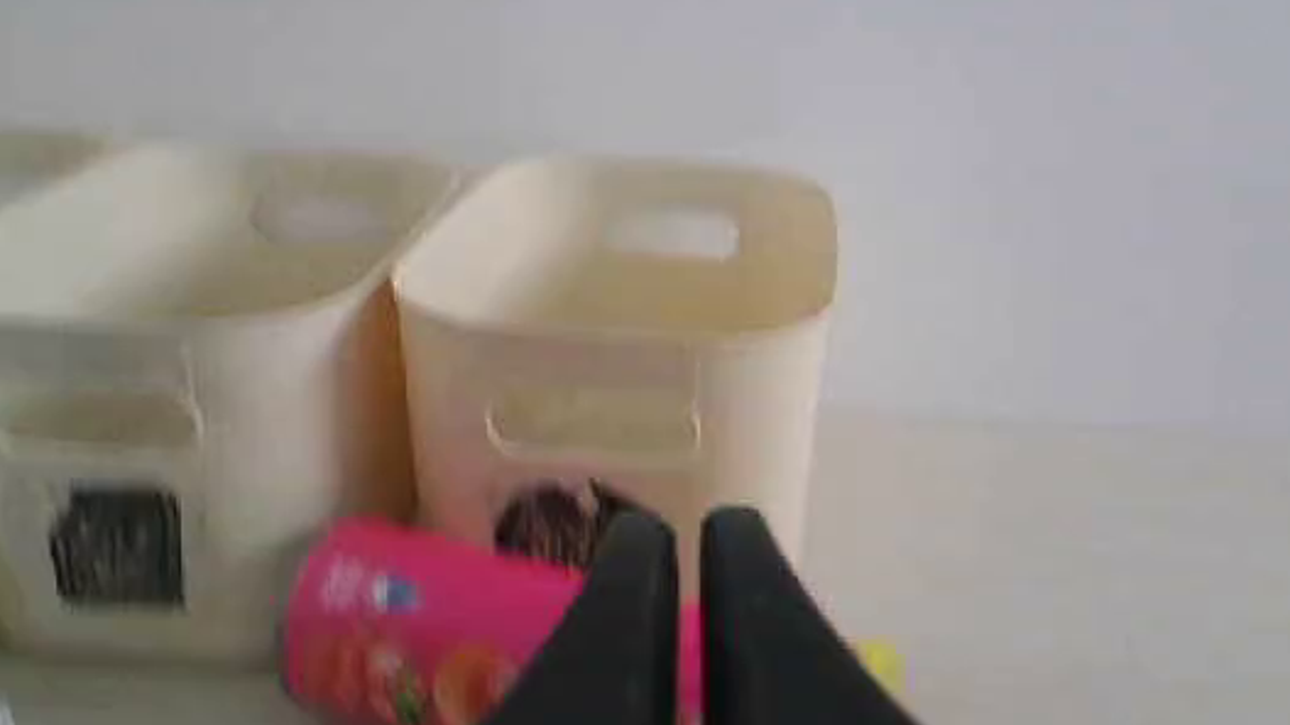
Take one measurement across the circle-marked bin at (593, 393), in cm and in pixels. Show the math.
Physical size ~ 15.7 cm
Edge pixels: (401, 339), (816, 394)
Size in the image = sqrt((816 - 401)**2 + (394 - 339)**2) = 419 px
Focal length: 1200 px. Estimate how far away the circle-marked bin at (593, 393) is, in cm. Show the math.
Distance from the camera = focal length * physical size / size in the image = 1200 * 15.7 / 419 = 45.0 cm
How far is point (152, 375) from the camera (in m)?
0.425
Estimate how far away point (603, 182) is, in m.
0.654
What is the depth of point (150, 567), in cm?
46.5
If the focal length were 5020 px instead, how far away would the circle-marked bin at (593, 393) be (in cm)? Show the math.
Distance from the camera = focal length * physical size / size in the image = 5020 * 15.7 / 419 = 188.1 cm
